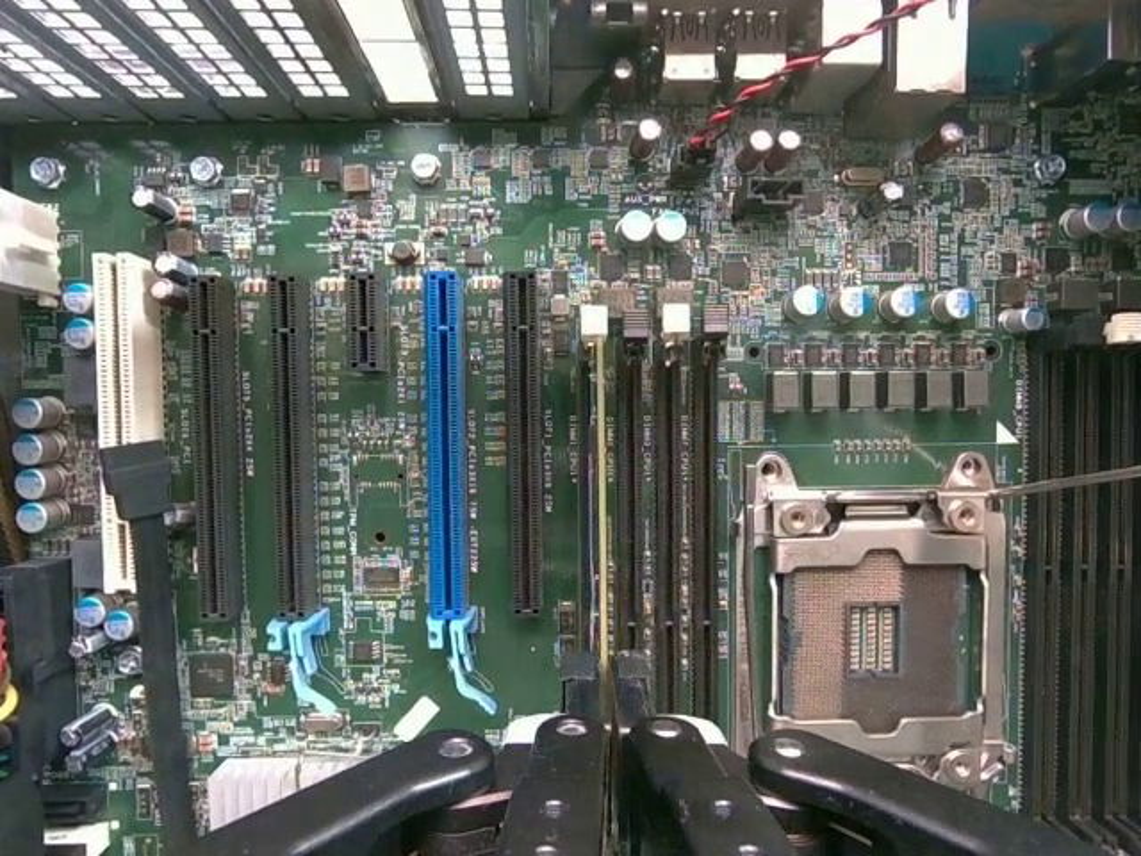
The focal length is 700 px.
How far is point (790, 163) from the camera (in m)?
0.188
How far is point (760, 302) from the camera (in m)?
0.191
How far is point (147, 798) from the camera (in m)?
0.192
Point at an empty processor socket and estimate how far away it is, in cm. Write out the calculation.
Pixel: (872, 625)
Edge pixels: (774, 621), (1004, 621)
Size in the image = 1004 - 774 = 230 px
Real size ~ 6.5 cm
Distance from the camera = focal length * real size / size in the image = 700 * 6.5 / 230 = 19.8 cm
